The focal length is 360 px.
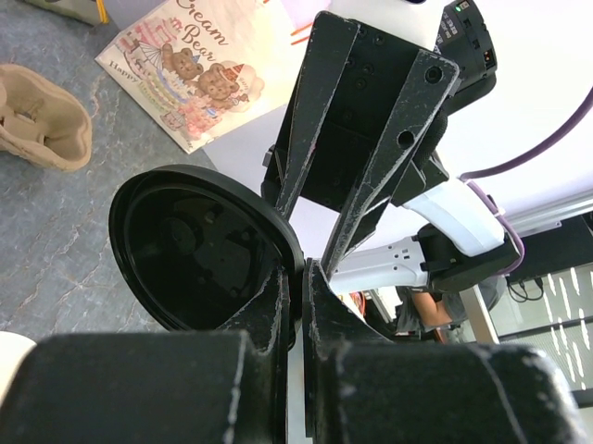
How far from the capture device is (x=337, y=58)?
174 mm

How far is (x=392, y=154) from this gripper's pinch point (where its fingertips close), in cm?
7.1

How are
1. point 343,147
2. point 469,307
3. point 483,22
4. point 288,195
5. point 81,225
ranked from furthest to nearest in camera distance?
point 469,307 → point 81,225 → point 483,22 → point 343,147 → point 288,195

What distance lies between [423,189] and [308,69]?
0.18m

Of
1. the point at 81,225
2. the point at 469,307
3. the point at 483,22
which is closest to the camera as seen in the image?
the point at 483,22

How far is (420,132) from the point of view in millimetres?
173

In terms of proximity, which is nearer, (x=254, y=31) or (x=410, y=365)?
(x=410, y=365)

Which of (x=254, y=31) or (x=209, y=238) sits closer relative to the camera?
(x=209, y=238)

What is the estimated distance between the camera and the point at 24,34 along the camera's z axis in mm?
457

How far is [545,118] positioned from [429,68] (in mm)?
627

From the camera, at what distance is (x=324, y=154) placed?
0.21 meters

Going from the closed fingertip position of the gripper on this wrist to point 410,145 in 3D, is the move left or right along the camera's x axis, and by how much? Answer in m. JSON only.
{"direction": "right", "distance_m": 0.054}

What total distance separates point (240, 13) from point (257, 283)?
463mm

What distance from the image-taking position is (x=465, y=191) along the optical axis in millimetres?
401

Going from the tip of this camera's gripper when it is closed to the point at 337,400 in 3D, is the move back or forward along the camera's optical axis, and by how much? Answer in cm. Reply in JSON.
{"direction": "back", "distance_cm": 11.8}

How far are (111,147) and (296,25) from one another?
1.220 ft

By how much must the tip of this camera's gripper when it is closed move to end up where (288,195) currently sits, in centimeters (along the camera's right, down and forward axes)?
(-0.4, -3.1, 1.5)

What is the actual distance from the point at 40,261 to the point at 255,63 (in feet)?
1.29

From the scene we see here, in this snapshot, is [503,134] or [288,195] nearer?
[288,195]

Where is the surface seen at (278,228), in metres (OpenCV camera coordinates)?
(-0.008, 0.002, 0.130)

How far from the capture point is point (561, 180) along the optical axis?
2.403 feet

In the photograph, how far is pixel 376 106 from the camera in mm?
193

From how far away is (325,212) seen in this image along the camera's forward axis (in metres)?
0.86

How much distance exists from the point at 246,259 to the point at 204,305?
0.04 meters

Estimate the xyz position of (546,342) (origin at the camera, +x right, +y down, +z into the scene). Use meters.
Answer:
(2.514, 1.230, 3.693)

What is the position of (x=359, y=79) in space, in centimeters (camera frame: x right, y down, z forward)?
(3.0, -7.5, 18.8)

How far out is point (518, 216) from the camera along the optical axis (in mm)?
791
